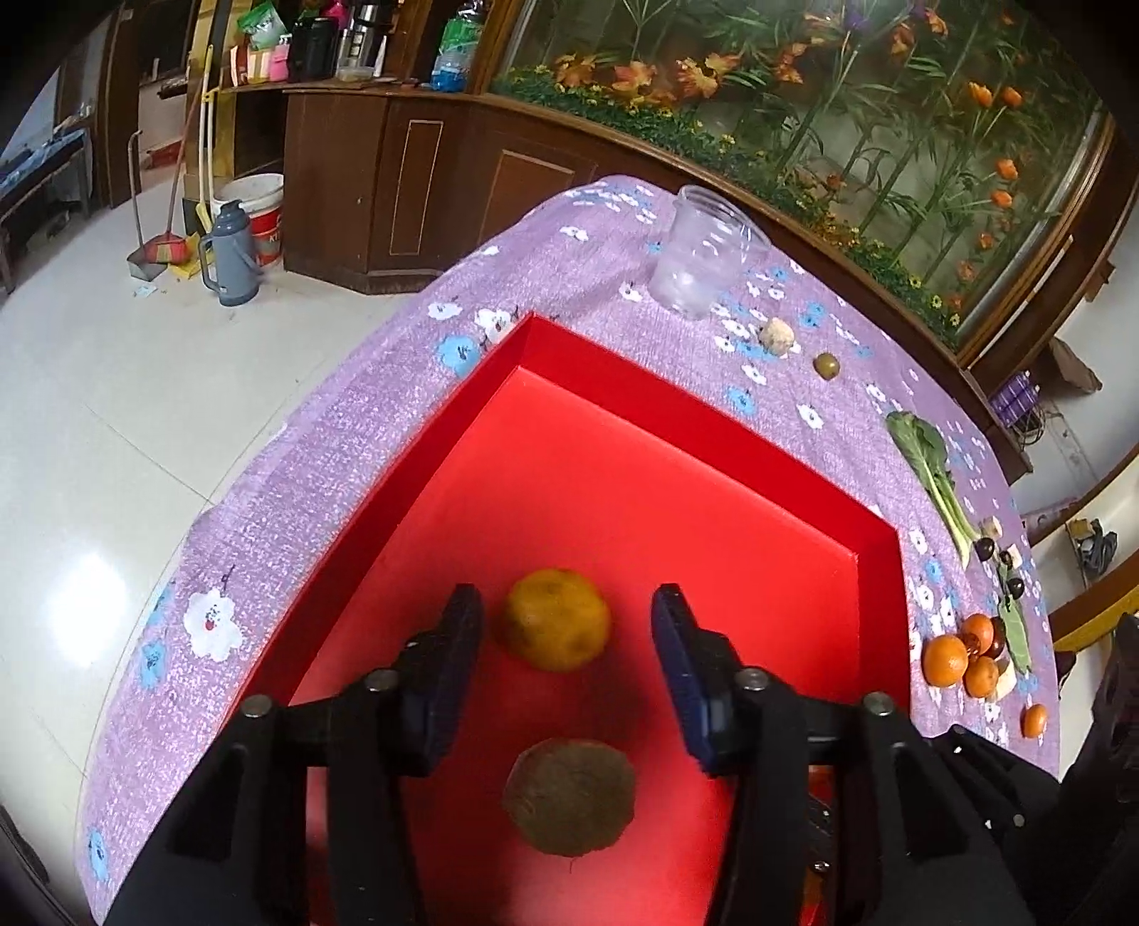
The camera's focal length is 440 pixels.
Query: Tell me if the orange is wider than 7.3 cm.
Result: No
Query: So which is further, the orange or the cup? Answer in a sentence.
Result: That's the cup.
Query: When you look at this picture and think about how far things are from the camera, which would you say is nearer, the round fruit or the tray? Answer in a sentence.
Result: That would be the round fruit.
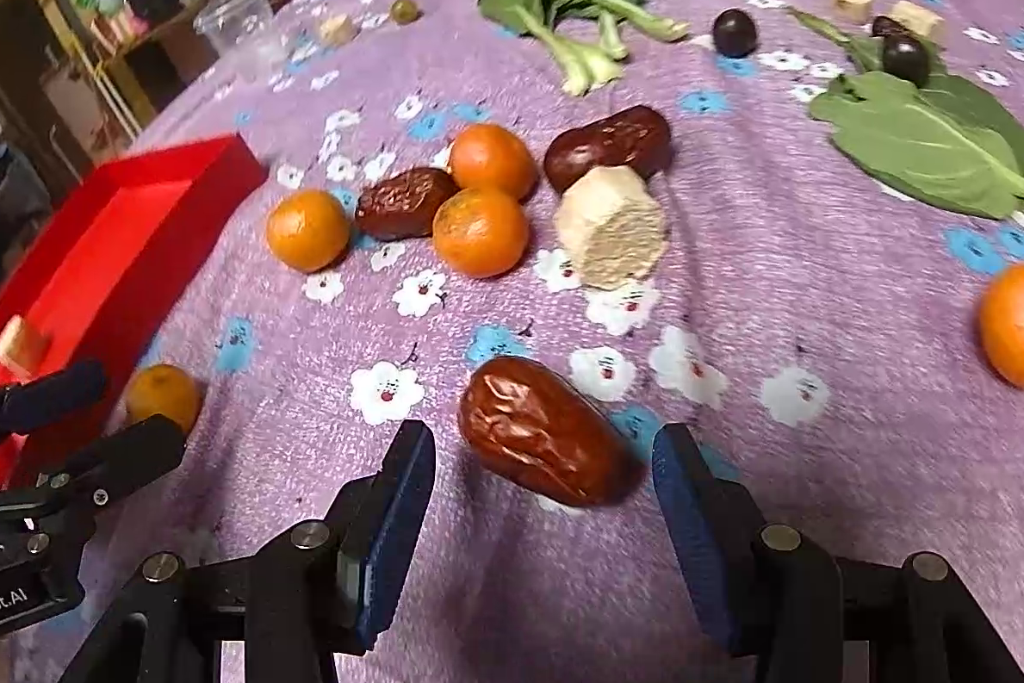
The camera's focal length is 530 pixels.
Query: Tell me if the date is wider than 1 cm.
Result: Yes
